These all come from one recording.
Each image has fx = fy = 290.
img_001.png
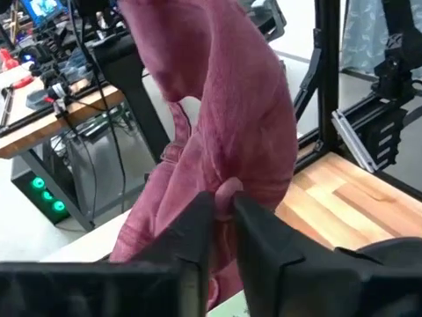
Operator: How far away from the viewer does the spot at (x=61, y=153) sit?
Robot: 220.0cm
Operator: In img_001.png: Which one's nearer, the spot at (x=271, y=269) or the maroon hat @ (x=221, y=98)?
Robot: The spot at (x=271, y=269)
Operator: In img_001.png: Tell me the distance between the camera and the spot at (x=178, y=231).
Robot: 7.3cm
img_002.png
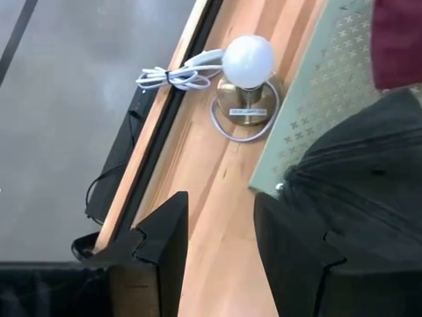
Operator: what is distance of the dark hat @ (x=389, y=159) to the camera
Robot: 21.8cm
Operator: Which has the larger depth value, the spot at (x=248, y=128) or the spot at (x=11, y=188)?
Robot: The spot at (x=11, y=188)
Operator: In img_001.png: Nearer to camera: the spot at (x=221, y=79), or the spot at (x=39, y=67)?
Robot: The spot at (x=221, y=79)
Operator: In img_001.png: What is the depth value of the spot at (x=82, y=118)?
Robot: 136.4cm
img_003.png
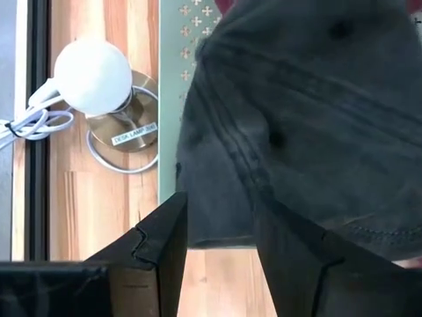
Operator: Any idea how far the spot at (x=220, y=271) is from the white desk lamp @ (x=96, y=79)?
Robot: 24.9cm
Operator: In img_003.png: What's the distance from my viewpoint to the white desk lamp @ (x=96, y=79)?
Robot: 20.8cm
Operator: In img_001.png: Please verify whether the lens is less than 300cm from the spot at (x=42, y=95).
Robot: Yes
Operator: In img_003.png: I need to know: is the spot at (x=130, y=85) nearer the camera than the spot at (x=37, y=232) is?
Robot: Yes
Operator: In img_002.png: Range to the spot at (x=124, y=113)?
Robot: 133.5cm
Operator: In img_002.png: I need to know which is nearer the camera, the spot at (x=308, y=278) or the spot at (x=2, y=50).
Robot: The spot at (x=308, y=278)
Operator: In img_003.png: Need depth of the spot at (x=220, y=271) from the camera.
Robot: 33.4cm
